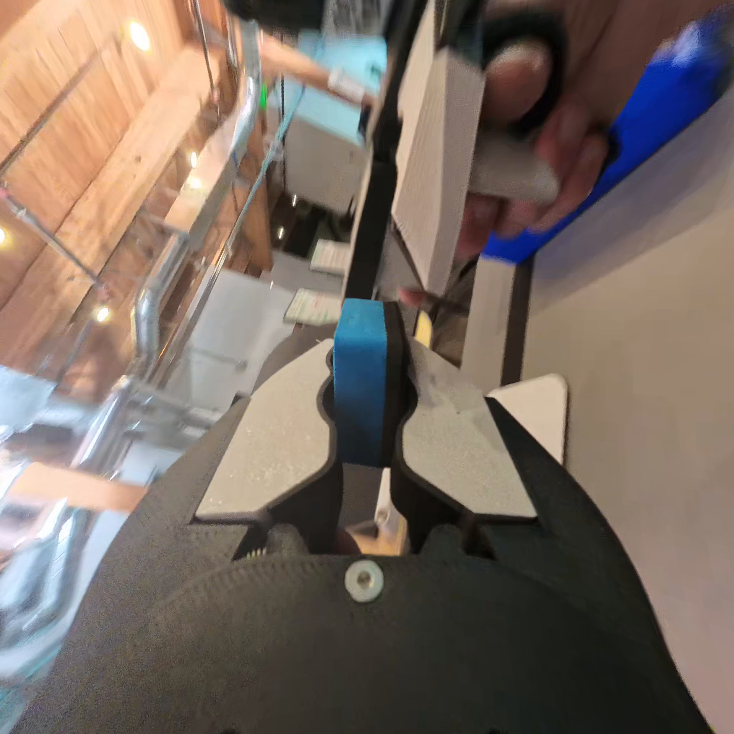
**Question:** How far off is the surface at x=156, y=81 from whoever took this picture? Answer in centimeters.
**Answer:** 317.1 cm, roughly.

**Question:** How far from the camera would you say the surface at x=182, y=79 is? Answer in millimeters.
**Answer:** That's 3284 mm.

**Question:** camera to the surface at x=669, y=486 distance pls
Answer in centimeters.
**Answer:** About 23.1 cm from the camera.

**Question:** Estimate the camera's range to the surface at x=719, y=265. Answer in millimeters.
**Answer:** I'd say 244 mm.

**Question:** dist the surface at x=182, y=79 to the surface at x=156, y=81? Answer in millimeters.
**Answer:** My estimate is 261 mm.

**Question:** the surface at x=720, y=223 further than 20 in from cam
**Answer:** no

